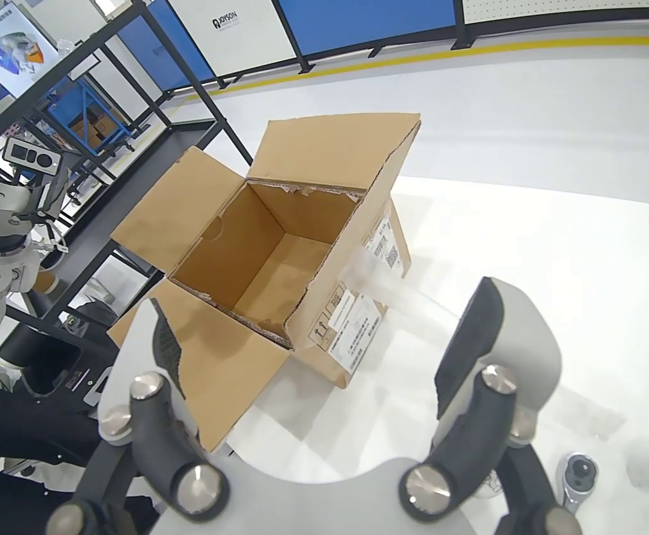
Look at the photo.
1. Quick check: how far is the box near [326, 148] from the point at [500, 298], in metres?
Approximately 0.442 m
2. What's the depth of the point at [261, 92] in this frame, in metres?
Approximately 2.990 m
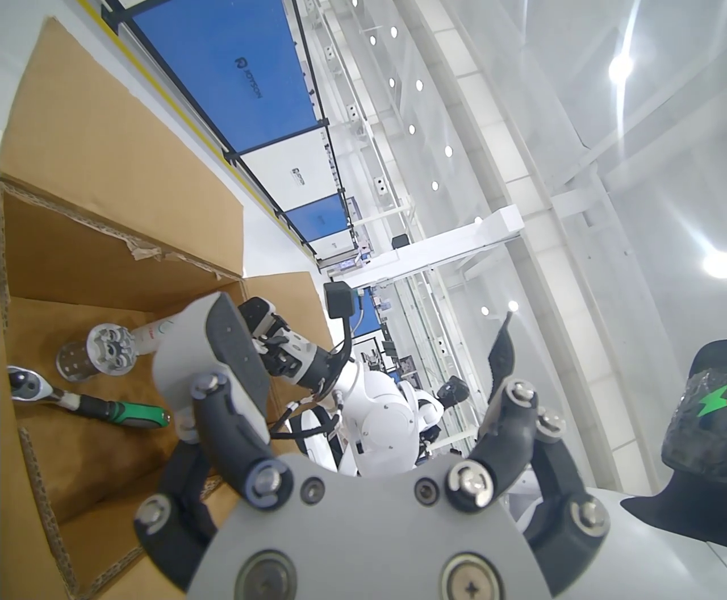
3. Quick check: how far is the ratchet wrench near [86, 400] from the point at [188, 383], in metres?
Approximately 0.316 m
4. What's the depth of the ratchet wrench near [86, 400] in this frame, in metres?
Approximately 0.262 m
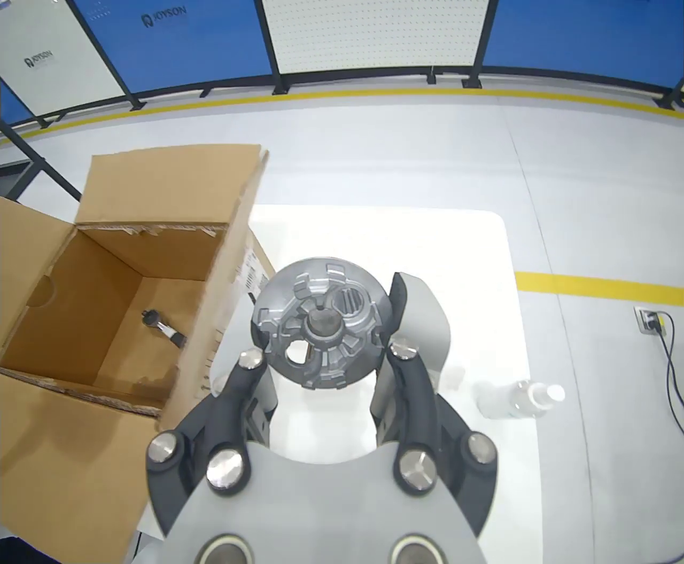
5. Quick check: how far is the point at [387, 180] from the point at [585, 92], in metres?
Approximately 1.833 m
6. What's the depth of the point at [383, 103] in this frame, in metres?
Approximately 1.779 m
